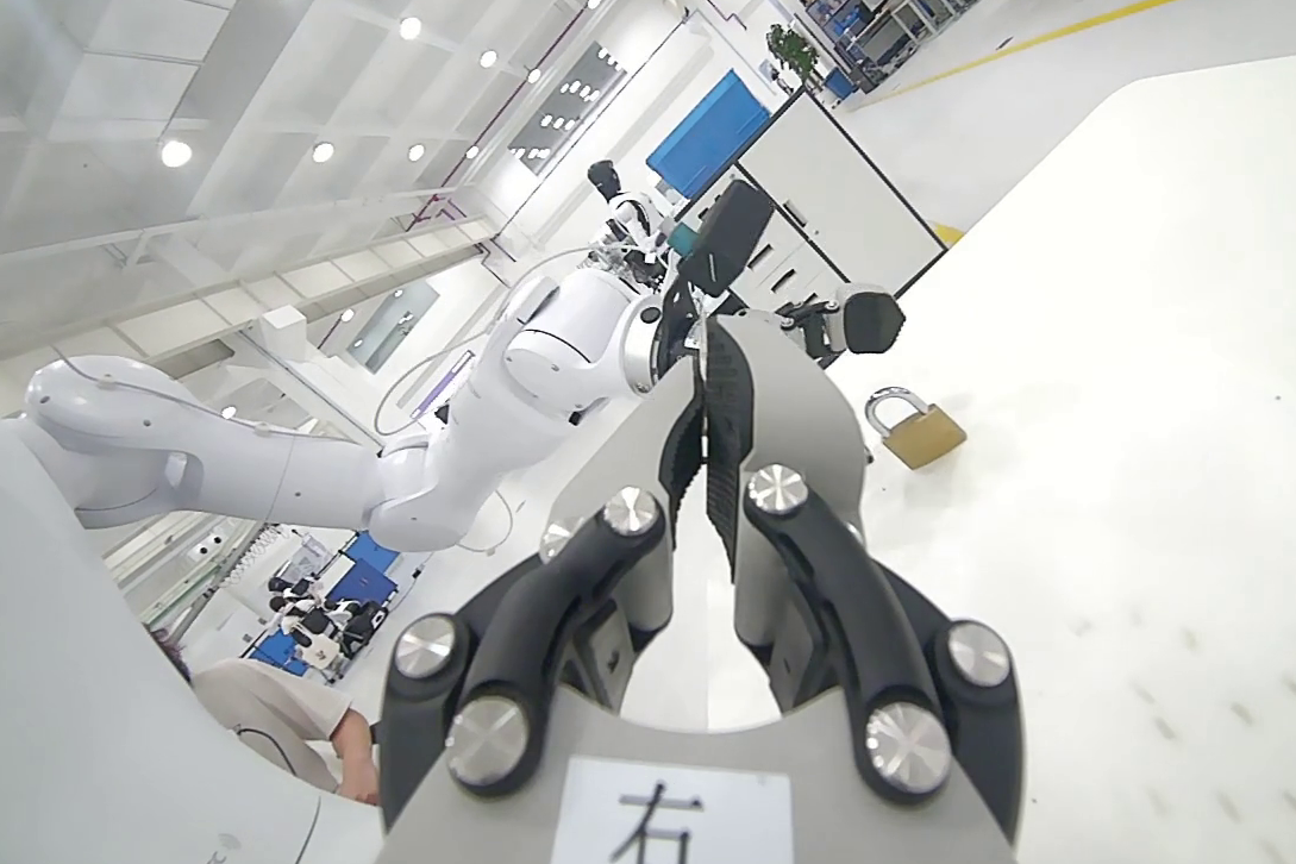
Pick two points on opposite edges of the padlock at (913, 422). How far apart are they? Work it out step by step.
Physical size: about 4.2 cm
Edges: (887, 448), (932, 404)
Apparent size = sqrt((932 - 887)^2 + (448 - 404)^2) = 63 px
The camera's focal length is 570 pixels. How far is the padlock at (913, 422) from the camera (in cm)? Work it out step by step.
Depth = focal length * physical size / apparent size = 570 * 4.2 / 63 = 38.0 cm
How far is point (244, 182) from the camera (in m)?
4.260
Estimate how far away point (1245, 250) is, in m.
0.282
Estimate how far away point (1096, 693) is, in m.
0.204
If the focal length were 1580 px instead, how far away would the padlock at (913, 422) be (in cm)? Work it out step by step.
Depth = focal length * physical size / apparent size = 1580 * 4.2 / 63 = 105.3 cm
